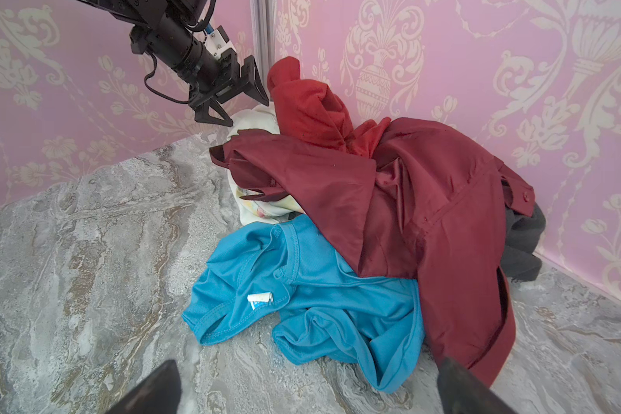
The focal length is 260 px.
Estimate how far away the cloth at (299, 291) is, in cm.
29.3
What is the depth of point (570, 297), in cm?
36.0
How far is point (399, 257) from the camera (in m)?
0.290
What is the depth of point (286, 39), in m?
0.625
